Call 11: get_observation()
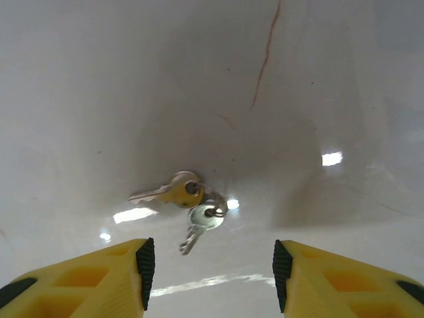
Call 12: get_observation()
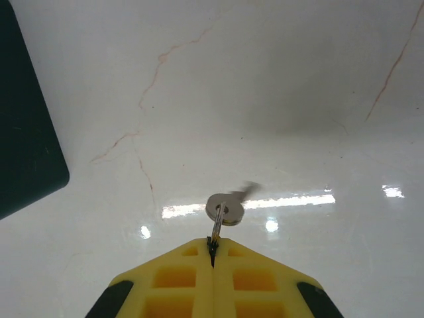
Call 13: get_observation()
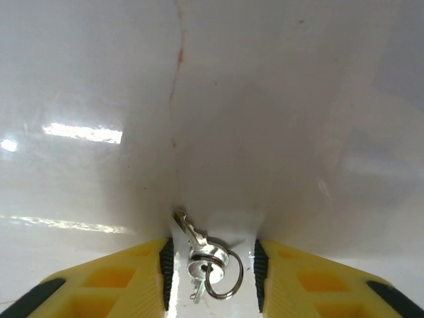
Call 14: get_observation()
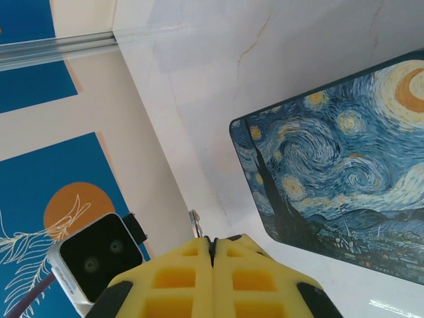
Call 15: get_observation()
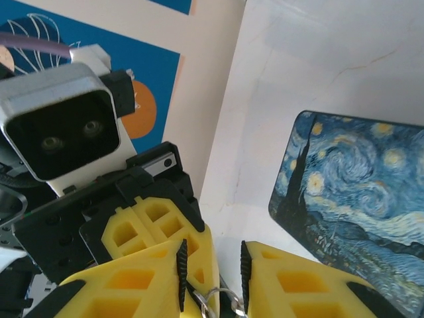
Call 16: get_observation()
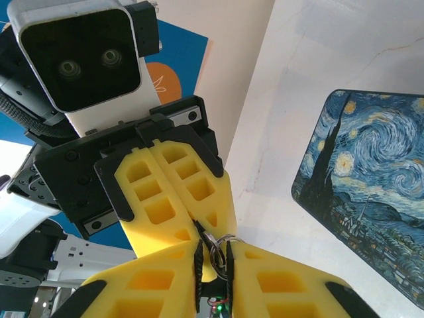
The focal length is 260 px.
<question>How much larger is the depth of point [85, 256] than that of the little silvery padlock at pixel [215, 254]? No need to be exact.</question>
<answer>Around 335 mm, I think.</answer>
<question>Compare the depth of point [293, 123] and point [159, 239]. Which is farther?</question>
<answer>Point [293, 123] is the farther one.</answer>
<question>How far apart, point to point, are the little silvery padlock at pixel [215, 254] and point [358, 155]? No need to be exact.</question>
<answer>Around 186 mm.</answer>
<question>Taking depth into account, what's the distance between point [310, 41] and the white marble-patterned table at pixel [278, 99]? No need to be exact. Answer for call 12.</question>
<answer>Roughly 28 mm.</answer>
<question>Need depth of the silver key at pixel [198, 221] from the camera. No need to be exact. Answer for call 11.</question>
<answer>That's 104 mm.</answer>
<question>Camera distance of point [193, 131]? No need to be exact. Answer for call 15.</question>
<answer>Its depth is about 790 mm.</answer>
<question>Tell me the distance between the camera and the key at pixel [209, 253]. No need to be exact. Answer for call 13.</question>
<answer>93 mm.</answer>
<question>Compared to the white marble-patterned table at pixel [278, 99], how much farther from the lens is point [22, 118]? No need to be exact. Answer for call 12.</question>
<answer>About 25 mm.</answer>
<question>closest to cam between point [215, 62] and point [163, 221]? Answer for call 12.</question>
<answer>Point [215, 62] is nearer the lens.</answer>
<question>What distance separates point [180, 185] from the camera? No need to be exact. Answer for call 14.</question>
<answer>I'd say 669 mm.</answer>
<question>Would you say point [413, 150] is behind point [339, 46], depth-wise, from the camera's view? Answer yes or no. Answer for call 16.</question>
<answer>no</answer>
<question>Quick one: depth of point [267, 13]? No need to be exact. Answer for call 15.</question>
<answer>The depth is 567 mm.</answer>
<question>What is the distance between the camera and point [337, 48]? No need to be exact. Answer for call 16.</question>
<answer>398 mm or so.</answer>
